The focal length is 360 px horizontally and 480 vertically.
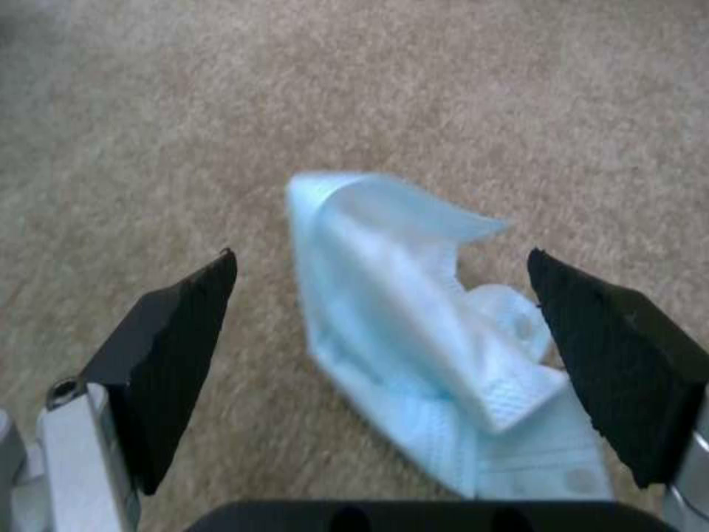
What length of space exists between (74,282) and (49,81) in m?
0.15

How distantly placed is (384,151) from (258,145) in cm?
7.2

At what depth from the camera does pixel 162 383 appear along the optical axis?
0.251 feet

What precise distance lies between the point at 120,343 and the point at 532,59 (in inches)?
11.40

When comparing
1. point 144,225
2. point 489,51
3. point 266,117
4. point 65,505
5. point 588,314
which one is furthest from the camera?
point 489,51

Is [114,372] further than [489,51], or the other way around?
[489,51]

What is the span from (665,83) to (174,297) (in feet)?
1.06

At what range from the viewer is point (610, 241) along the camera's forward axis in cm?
17.2

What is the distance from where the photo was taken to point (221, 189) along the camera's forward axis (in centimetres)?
18.5

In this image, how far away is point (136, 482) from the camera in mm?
72

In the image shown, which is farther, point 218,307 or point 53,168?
point 53,168

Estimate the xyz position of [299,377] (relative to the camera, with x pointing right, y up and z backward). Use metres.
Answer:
(-0.021, -0.032, -0.133)

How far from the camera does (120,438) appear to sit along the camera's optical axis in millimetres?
68

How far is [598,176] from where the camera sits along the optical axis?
7.72 inches

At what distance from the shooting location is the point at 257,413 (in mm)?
125

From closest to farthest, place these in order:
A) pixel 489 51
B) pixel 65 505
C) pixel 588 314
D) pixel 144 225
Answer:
pixel 65 505 < pixel 588 314 < pixel 144 225 < pixel 489 51

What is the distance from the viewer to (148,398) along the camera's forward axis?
0.234 ft

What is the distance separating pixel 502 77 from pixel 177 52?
23.3 cm

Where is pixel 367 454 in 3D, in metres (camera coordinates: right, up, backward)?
(0.004, -0.048, -0.121)

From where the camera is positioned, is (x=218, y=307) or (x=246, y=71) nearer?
(x=218, y=307)

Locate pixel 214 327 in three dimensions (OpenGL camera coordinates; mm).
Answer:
(-41, -14, -104)

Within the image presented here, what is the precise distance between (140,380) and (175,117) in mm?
184

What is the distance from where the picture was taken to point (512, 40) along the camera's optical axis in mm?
278
